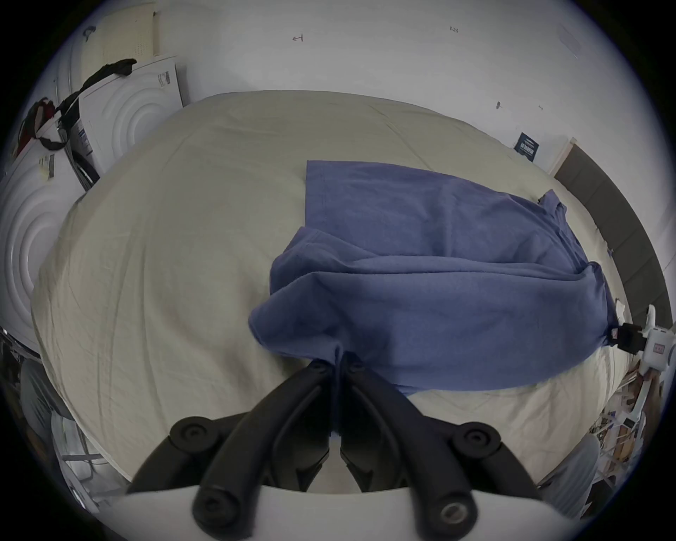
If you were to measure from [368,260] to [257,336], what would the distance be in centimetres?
8.9

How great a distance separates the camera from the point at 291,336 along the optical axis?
116 millimetres

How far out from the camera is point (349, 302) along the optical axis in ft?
0.398

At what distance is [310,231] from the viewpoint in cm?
16.1

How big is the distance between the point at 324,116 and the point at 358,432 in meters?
0.491

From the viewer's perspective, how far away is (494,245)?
0.600 ft

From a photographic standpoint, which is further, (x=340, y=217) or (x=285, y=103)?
(x=285, y=103)

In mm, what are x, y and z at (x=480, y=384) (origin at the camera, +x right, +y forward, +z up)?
(103, 106, -82)

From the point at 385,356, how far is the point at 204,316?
13.0 centimetres

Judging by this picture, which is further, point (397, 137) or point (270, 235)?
point (397, 137)

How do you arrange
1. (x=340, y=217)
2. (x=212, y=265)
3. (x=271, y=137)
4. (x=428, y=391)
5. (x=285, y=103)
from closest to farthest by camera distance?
1. (x=428, y=391)
2. (x=212, y=265)
3. (x=340, y=217)
4. (x=271, y=137)
5. (x=285, y=103)

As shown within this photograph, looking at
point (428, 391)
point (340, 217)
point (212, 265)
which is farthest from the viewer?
point (340, 217)

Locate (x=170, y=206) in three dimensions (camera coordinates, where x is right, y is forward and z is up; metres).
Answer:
(-0.205, 0.178, 0.079)

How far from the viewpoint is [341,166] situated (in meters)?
0.218

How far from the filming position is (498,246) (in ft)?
0.600

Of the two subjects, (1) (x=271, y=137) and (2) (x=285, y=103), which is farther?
(2) (x=285, y=103)

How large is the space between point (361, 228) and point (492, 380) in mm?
169

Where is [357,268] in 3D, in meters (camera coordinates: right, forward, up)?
(0.013, 0.132, 0.002)

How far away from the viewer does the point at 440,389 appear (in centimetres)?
10.7

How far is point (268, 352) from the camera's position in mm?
117

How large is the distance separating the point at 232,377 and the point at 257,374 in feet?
0.058

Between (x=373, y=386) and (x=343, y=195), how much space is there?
173 mm

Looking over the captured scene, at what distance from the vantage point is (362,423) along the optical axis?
0.067 metres
